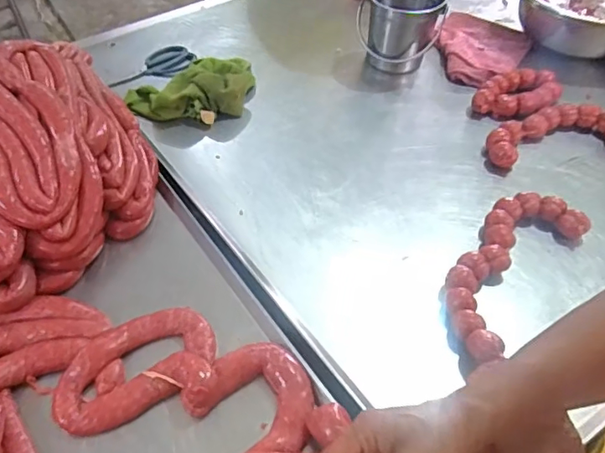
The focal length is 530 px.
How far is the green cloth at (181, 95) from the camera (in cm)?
97.2
